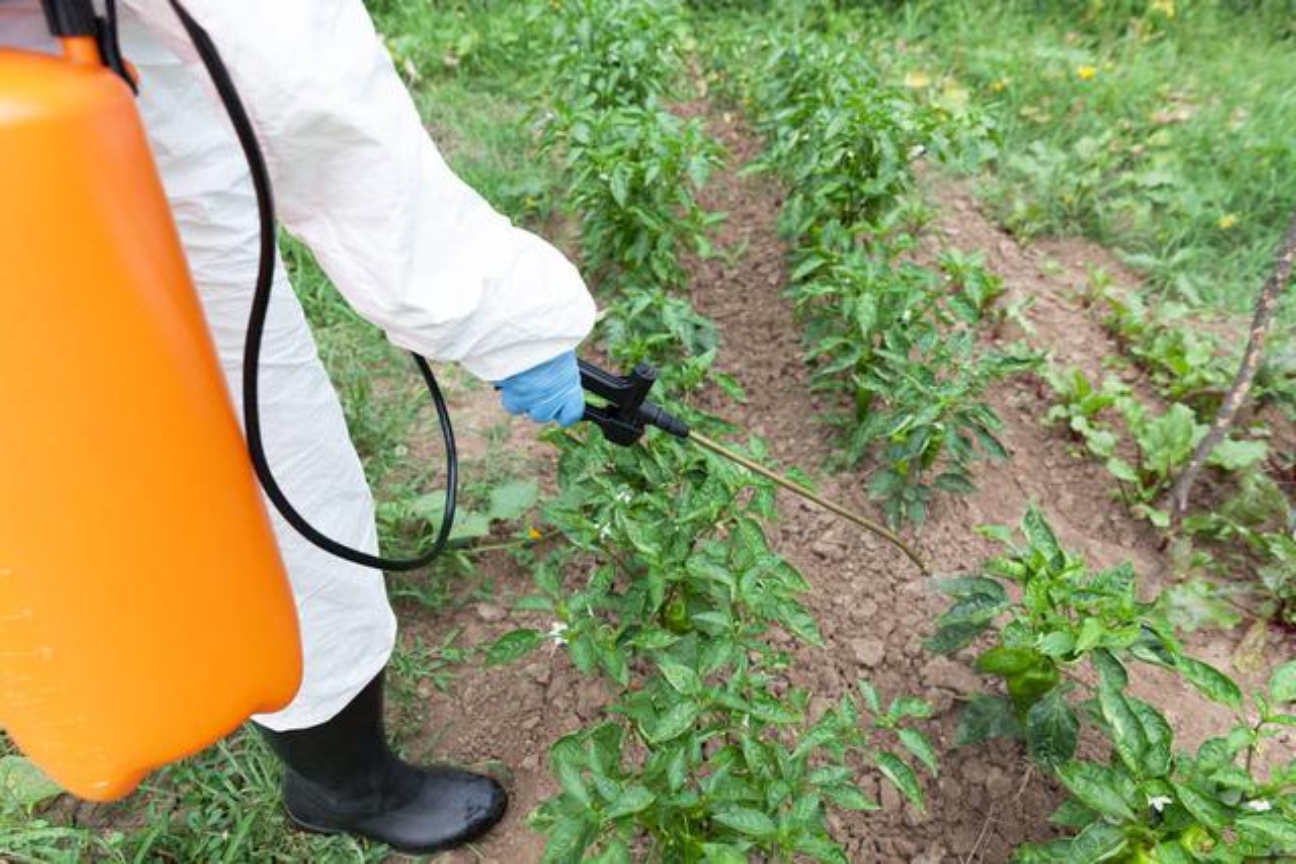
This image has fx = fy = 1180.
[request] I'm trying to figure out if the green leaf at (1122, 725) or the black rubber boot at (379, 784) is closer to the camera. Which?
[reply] green leaf
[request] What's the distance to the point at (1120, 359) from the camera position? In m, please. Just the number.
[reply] 2.27
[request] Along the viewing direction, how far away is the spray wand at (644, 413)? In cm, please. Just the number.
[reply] 140
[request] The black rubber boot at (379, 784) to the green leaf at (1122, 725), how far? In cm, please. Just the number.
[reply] 92
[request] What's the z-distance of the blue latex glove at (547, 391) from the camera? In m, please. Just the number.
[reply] 1.27
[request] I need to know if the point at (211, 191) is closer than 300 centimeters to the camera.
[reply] yep
